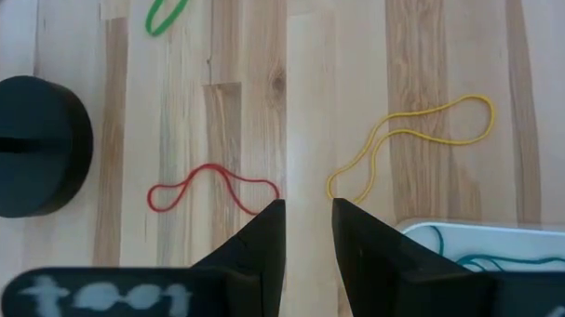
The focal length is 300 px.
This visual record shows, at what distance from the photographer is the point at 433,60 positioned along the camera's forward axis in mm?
246

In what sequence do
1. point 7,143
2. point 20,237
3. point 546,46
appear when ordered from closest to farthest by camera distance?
point 546,46
point 7,143
point 20,237

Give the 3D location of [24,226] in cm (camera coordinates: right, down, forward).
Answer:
(-29.5, 7.8, 34.2)

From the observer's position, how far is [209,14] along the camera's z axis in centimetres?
30.1

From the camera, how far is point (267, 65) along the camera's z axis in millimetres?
282

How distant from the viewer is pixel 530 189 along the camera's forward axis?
22.2 cm

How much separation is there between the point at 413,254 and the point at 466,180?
20.3 centimetres

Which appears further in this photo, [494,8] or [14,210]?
[14,210]

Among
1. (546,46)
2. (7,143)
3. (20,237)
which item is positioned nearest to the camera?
(546,46)

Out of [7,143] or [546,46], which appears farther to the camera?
[7,143]

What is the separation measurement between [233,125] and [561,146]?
0.861 ft

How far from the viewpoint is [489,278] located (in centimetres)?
3.8

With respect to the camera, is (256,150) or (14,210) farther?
(14,210)

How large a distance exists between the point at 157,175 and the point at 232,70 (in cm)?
12.8

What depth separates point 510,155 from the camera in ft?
0.745

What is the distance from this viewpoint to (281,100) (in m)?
0.276

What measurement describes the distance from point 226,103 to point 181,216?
117mm

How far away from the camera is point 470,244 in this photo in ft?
0.744

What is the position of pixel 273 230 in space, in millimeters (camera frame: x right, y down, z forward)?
(-2, 19, 80)

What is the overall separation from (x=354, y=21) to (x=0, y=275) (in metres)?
0.472

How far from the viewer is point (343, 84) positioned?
263mm

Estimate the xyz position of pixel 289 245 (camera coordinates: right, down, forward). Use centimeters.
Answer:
(0.6, 7.7, 26.5)

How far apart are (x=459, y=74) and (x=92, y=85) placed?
14.32 inches
